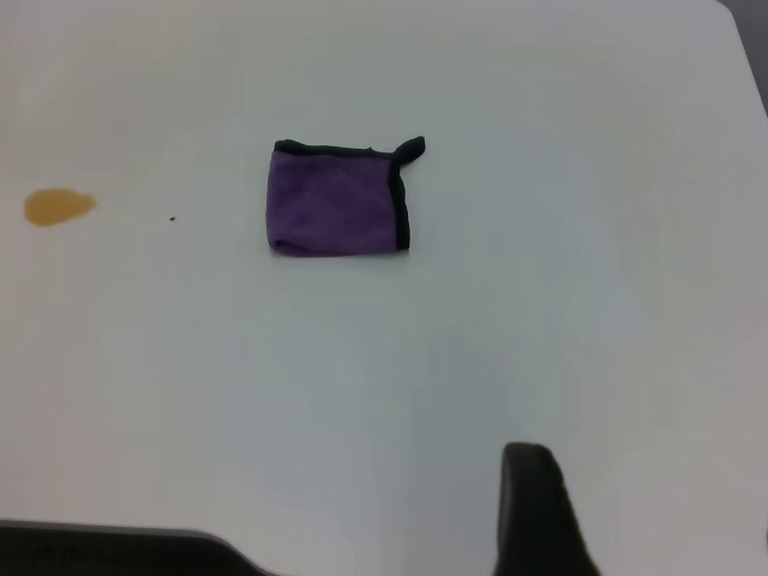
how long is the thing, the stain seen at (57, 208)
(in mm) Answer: 58 millimetres.
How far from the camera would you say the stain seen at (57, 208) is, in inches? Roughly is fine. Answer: 23 inches.
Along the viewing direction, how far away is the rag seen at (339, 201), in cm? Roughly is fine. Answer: 59 centimetres.
